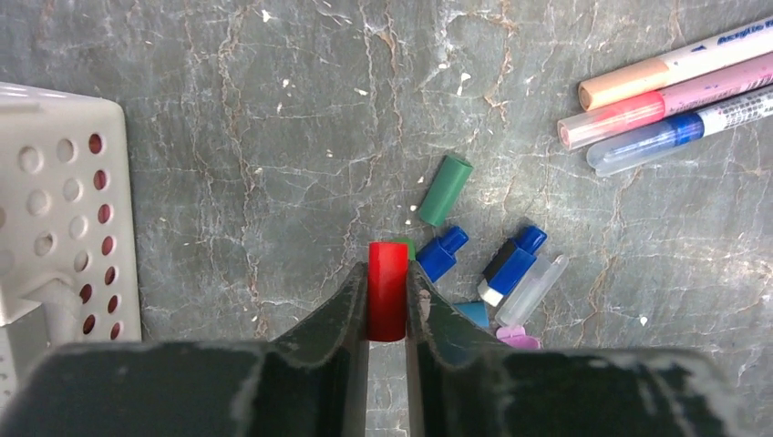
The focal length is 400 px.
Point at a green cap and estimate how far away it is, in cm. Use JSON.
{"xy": [455, 172], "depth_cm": 16.7}
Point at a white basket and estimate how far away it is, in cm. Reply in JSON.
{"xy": [68, 268], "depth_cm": 14.3}
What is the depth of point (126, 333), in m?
0.190
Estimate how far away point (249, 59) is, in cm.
16.3
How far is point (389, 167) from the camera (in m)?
0.176
